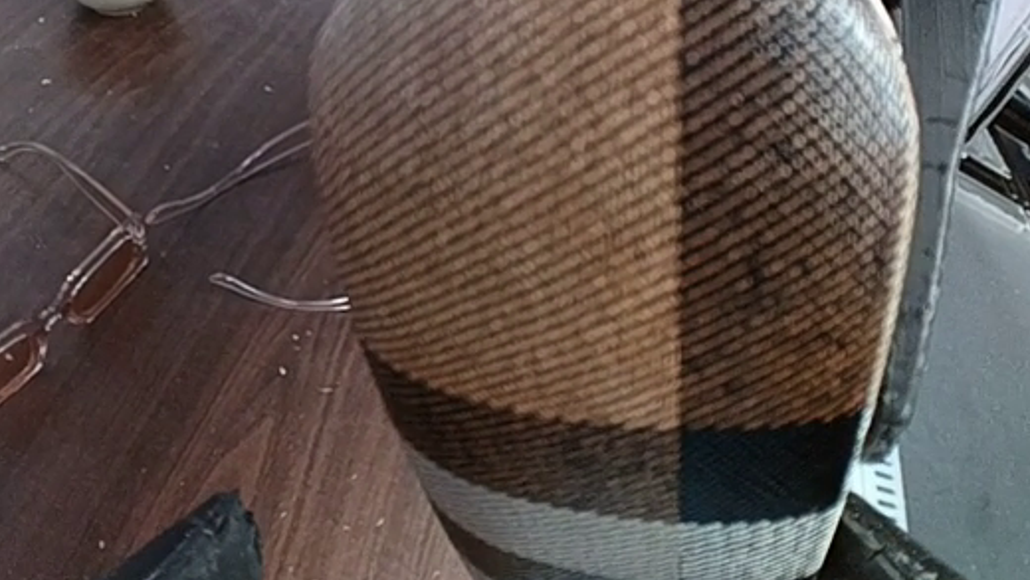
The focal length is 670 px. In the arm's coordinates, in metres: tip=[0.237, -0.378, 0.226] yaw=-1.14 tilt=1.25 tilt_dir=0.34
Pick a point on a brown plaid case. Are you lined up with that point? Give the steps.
Brown plaid case: pixel (615, 117)
Going straight down, the gripper lands at: (531, 543)
Offset right in the picture ≈ -0.014 m (measured in the arm's xy plane; from this camera angle, the point appears right of the landing spot)
Offset up in the picture ≈ 0.011 m
Picture right, in the arm's axes = (cos(yaw), sin(yaw)) = (cos(-1.14), sin(-1.14)) = (0.418, -0.909)
Picture up, in the arm's axes = (-sin(yaw), cos(yaw)) = (0.909, 0.418)
Move = offset right × picture right + offset up × picture up = -0.014 × (0.418, -0.909) + 0.011 × (0.909, 0.418) = (0.004, 0.017) m
Goal = tip + move = (0.237, -0.378) + (0.004, 0.017) = (0.241, -0.361) m
Distance to move = √(0.004² + 0.017²) = 0.017 m
Lined up (within 0.02 m)? 0.017 < 0.02, so yes
